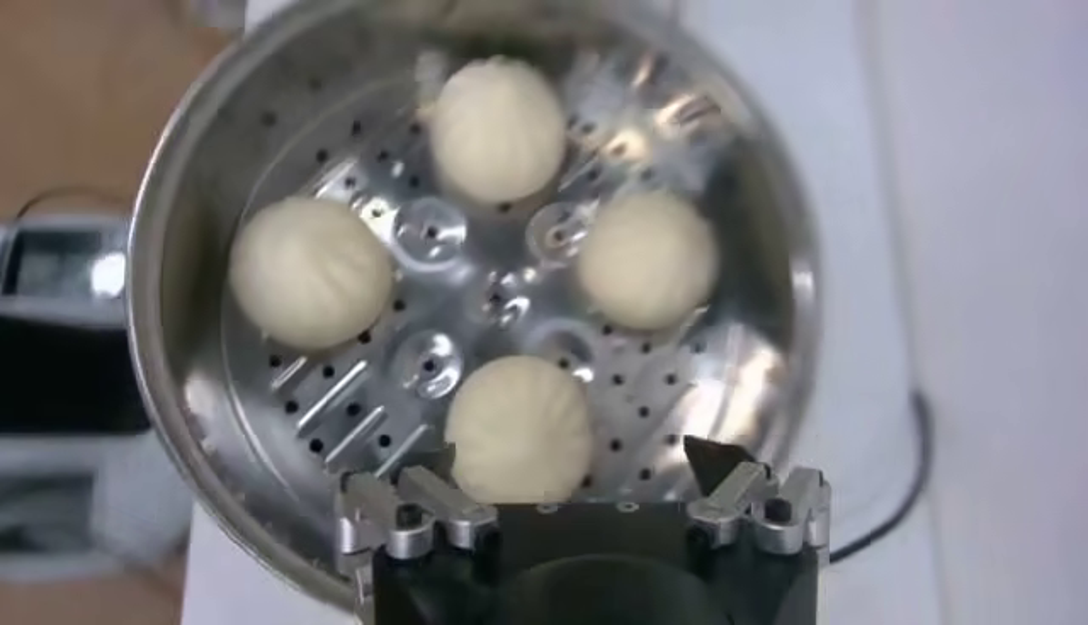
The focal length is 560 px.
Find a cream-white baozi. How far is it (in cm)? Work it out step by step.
Pixel: (311, 265)
Opposite edges: (258, 212), (358, 332)
Size in the image = √((358 − 258)² + (332 − 212)²) = 156 px
Real size ≈ 7.2 cm
Depth = focal length × real size ÷ size in the image = 560 × 7.2 ÷ 156 = 25.8 cm
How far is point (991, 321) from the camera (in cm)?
50.9
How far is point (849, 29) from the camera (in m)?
0.56
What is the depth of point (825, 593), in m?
0.44
